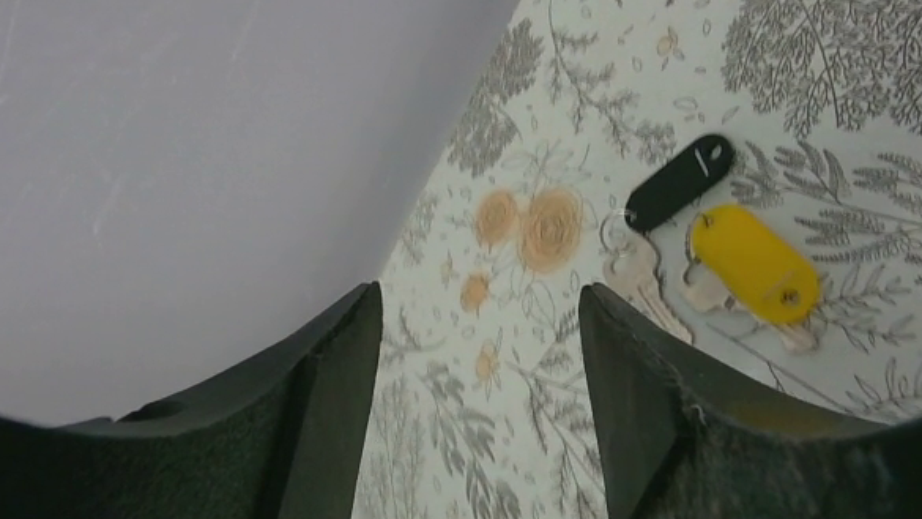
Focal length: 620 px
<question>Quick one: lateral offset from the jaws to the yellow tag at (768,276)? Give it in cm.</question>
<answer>The left/right gap between the gripper fingers and the yellow tag at (768,276) measures 9.0 centimetres to the right.</answer>
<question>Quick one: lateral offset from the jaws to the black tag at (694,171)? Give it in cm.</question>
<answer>The left/right gap between the gripper fingers and the black tag at (694,171) measures 7.7 centimetres to the right.</answer>
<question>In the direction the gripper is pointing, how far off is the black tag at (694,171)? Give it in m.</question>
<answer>Counting only the direction the gripper points, the black tag at (694,171) is ahead of the jaw tips by 0.077 metres.</answer>
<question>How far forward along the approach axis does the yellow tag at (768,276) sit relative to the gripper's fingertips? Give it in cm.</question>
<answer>Along the gripper's pointing direction, the yellow tag at (768,276) lies ahead of the fingertips by 3.0 centimetres.</answer>
